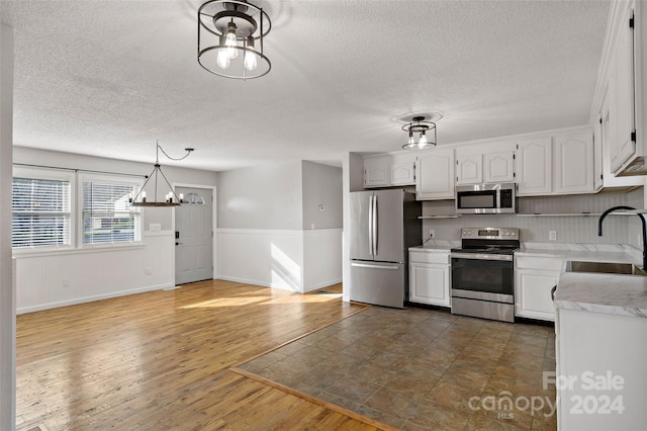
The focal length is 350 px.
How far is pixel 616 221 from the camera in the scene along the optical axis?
4.18 metres

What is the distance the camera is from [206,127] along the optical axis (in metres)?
4.10

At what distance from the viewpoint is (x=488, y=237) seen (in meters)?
4.90

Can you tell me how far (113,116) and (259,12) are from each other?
8.35ft

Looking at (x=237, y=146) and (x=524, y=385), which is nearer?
(x=524, y=385)

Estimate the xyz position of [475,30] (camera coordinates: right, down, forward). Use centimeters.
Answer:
(87, -106, 203)

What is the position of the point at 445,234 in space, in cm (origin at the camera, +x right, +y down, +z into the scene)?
(183, 28, 532)

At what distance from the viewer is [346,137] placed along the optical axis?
4.54 metres

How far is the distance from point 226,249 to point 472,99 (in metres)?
5.87

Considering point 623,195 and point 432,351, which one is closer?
point 432,351

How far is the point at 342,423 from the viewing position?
2.28 meters

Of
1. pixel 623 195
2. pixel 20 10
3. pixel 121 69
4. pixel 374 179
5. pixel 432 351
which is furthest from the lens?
pixel 374 179

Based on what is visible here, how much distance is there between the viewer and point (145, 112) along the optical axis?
3506mm

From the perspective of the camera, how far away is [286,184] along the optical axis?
21.6ft

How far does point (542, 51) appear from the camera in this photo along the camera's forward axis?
228 centimetres

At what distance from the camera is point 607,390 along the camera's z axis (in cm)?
155

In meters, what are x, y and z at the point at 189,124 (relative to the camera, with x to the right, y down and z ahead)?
(-1.50, -1.01, 3.95)

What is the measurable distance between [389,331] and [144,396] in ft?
8.36

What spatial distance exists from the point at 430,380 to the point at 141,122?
12.5 feet

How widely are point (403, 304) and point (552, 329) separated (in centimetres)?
179

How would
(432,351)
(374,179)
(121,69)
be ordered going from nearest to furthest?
(121,69) < (432,351) < (374,179)

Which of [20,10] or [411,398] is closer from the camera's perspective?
[20,10]

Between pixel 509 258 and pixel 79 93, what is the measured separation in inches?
188
